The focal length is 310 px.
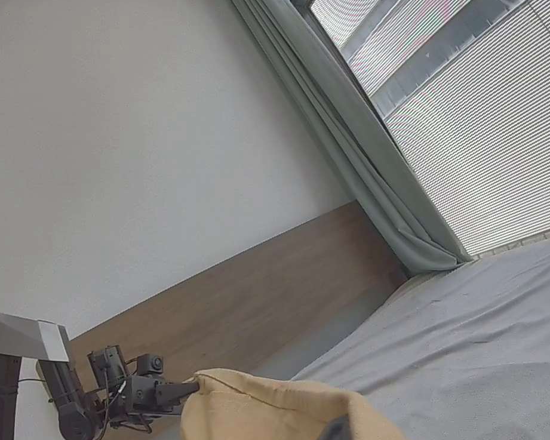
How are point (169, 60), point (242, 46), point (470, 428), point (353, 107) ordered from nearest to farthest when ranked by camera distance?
point (470, 428) < point (353, 107) < point (169, 60) < point (242, 46)

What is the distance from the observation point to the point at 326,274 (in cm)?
127.8

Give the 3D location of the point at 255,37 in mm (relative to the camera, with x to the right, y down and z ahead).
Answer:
(-149, -1035, 1681)

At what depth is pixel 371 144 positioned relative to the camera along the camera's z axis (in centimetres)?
129.3

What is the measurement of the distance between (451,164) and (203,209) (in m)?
1.033

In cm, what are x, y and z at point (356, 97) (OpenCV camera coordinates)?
(34.3, -55.3, 131.4)

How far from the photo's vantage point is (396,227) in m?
1.282

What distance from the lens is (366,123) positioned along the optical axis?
129.0 centimetres

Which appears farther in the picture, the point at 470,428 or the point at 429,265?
the point at 429,265

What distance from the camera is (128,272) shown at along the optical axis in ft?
3.579

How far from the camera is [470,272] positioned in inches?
37.80

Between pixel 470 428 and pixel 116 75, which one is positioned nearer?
pixel 470 428

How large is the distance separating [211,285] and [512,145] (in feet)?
3.999

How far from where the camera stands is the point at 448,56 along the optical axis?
1.024 metres

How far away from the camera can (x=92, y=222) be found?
1115 millimetres

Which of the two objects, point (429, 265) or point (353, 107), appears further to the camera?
point (353, 107)

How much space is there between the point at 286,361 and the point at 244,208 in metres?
0.645

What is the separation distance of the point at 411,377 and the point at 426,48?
4.026 ft

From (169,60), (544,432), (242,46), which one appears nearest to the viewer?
(544,432)

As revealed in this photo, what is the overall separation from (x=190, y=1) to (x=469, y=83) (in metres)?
1.680

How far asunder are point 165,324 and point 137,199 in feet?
1.614

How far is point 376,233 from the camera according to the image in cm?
144.8

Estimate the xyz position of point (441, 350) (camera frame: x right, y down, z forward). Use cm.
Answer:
(35.5, 28.7, 57.3)
